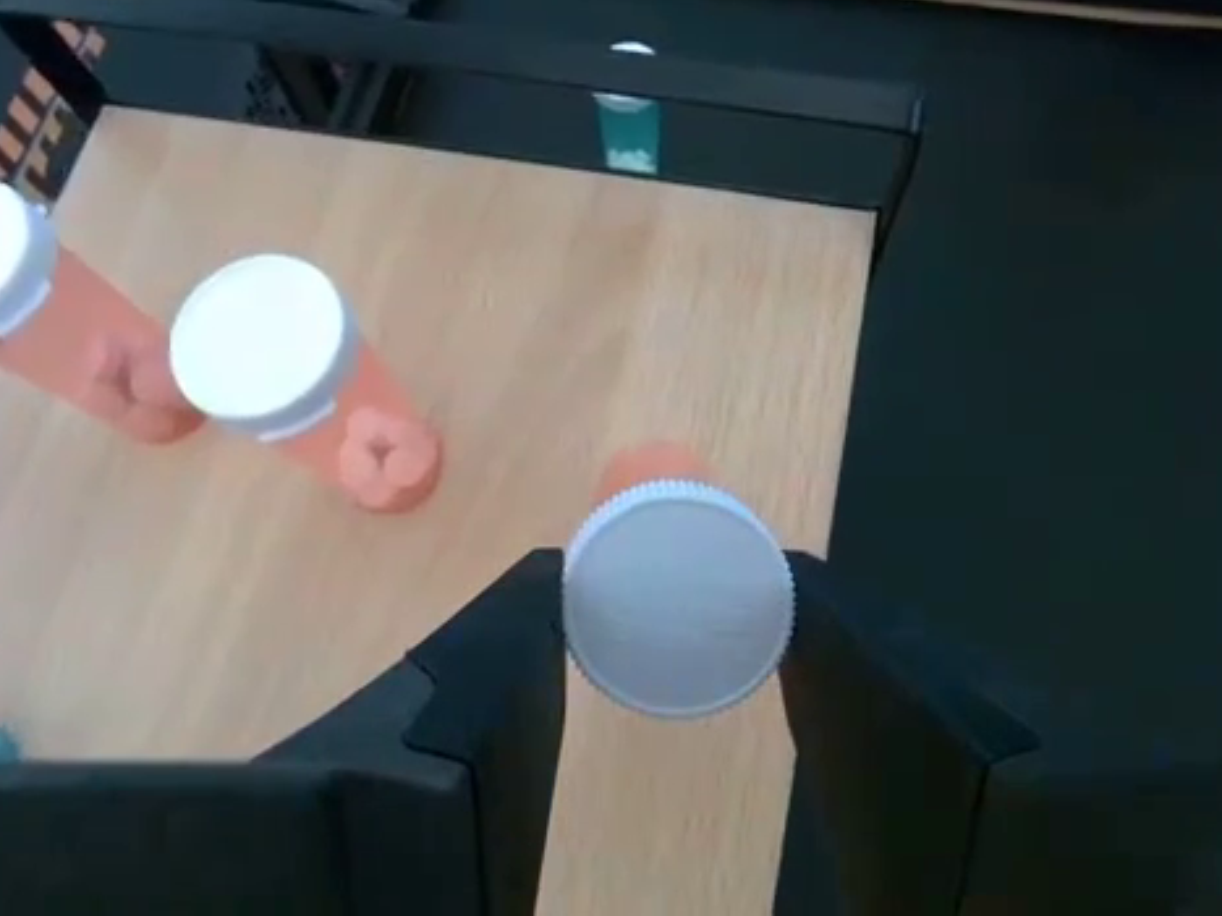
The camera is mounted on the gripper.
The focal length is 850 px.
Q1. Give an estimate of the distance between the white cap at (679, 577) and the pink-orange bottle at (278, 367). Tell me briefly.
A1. It's about 6.5cm.

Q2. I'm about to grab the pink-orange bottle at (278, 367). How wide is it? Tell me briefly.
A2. 2.2cm, roughly.

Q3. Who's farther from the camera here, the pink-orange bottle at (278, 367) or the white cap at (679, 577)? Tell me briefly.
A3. The pink-orange bottle is the farther one.

